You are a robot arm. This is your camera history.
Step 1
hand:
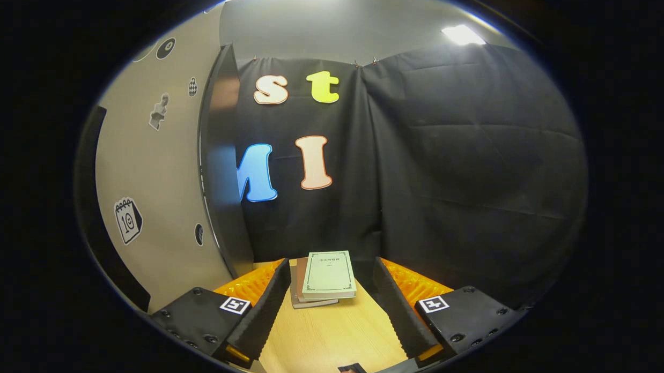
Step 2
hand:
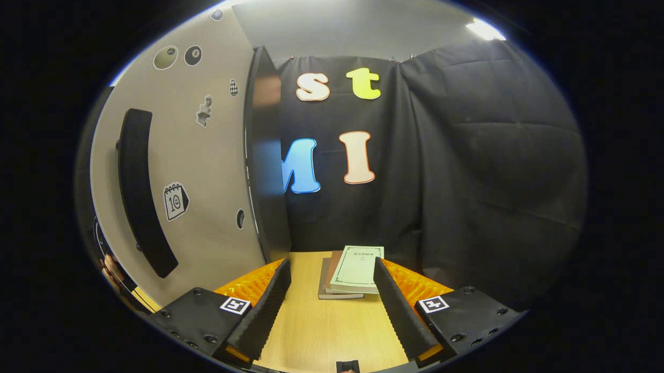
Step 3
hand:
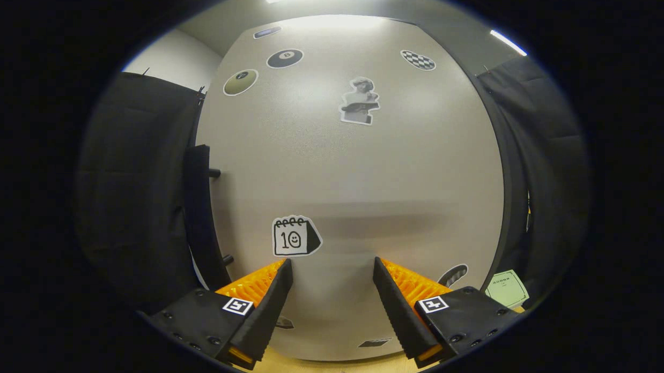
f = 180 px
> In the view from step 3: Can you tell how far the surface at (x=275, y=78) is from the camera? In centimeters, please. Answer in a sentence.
The depth is 13.7 centimetres.
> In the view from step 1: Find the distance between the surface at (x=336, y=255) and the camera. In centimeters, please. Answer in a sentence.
That's 59.1 centimetres.
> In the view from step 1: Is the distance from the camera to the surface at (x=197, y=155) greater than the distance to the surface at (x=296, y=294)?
no
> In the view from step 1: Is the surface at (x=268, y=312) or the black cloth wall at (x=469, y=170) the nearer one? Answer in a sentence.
Pretty sure it's the surface at (x=268, y=312).
